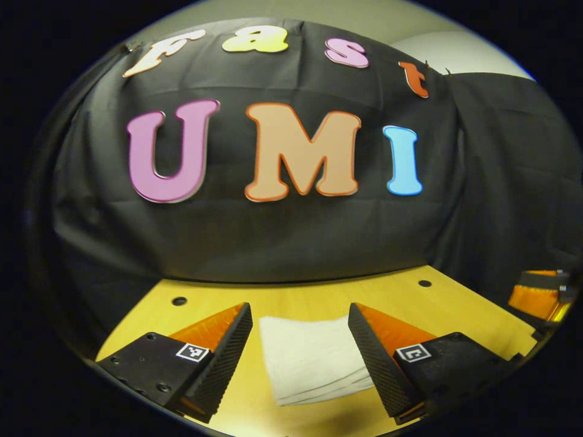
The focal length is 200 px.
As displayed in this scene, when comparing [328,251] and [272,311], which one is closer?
[272,311]

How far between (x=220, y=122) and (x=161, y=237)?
1.376 ft

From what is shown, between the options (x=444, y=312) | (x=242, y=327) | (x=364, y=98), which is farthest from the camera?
(x=364, y=98)

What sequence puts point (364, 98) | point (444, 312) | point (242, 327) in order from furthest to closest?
point (364, 98) > point (444, 312) > point (242, 327)

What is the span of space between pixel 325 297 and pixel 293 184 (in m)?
0.405

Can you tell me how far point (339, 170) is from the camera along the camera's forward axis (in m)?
0.540

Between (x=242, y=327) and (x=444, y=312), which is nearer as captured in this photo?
(x=242, y=327)

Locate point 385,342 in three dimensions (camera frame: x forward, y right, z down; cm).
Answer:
(7.7, 5.1, 7.8)

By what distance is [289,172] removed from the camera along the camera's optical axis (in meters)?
0.512

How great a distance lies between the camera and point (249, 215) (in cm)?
53.1

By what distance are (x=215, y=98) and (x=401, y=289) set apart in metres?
0.907

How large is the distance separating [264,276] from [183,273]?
29.0cm

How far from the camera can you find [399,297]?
515mm

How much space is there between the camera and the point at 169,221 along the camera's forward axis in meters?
0.495

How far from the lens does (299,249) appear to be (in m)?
0.585

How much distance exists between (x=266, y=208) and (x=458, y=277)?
96.7cm

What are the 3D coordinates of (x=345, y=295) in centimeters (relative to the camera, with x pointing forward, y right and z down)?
(56.7, 17.4, 28.6)

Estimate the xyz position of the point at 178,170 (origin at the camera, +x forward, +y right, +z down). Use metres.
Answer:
(0.448, -0.305, -0.146)

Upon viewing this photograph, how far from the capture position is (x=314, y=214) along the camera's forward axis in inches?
22.11

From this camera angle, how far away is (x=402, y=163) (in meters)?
0.569

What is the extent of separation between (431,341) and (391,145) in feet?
2.189

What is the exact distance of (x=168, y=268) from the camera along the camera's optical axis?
56.0 cm

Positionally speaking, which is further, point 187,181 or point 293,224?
point 293,224
